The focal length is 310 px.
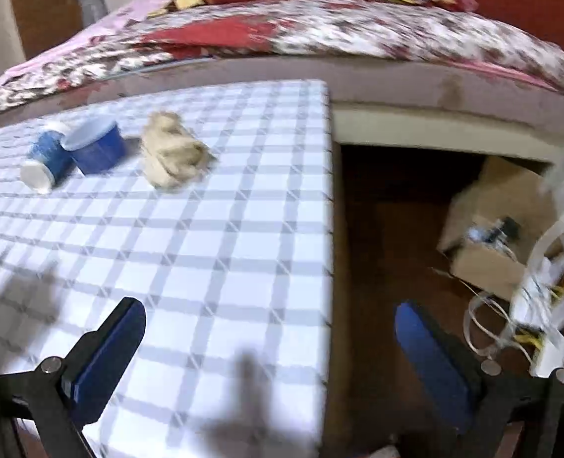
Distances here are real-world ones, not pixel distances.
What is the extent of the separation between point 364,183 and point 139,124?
0.73 m

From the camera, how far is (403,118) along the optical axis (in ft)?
1.89

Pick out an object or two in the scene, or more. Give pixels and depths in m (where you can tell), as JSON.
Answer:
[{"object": "cardboard box", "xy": [499, 228], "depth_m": 0.717}, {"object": "cup", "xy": [47, 161], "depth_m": 0.298}, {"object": "power strip", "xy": [543, 316]}]

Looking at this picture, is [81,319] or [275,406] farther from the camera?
[81,319]

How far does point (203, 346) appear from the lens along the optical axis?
178 mm

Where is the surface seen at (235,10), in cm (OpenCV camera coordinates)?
(-13.6, -66.9, 75.2)

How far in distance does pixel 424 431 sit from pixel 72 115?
96.4 cm

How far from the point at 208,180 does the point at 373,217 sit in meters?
0.65

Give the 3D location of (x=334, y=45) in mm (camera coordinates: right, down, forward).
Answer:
(99, -327, 471)

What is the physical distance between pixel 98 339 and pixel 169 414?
0.10 meters

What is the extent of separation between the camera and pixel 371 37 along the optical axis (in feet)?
1.52

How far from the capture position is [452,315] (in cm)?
62.3

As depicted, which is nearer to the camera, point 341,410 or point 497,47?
point 341,410

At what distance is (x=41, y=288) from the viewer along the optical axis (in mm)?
213

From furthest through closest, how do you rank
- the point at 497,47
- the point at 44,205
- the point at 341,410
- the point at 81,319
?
the point at 497,47 → the point at 44,205 → the point at 81,319 → the point at 341,410

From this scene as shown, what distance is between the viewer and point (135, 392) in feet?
0.51

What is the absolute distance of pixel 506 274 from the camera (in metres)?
0.59

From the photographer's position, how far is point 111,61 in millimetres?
521
